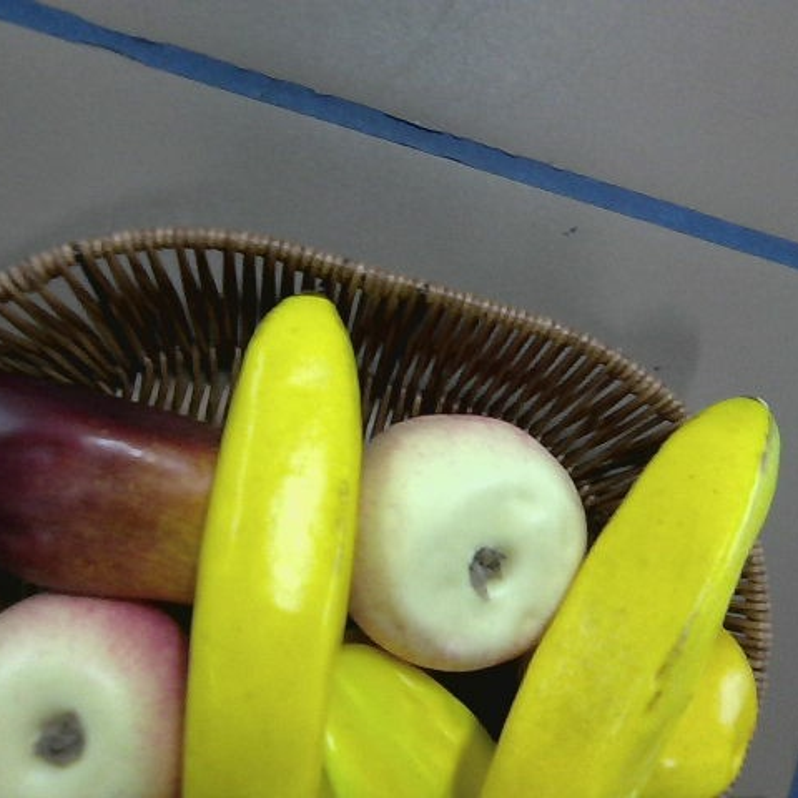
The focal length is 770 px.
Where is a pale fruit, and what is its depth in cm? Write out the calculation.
Pixel: (471, 514)
Endpoints: (458, 670), (482, 418)
Span in the image = sqrt((482 - 458)^2 + (670 - 418)^2) = 253 px
True span ≈ 7.4 cm
Depth = focal length * true span / span in the image = 770 * 7.4 / 253 = 22.5 cm
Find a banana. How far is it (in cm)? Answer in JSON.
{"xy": [615, 665], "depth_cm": 19.6}
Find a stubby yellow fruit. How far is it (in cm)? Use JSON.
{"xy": [700, 760], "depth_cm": 22.5}
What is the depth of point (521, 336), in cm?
25.4
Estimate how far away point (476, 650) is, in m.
0.22
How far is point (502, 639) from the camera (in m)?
0.22
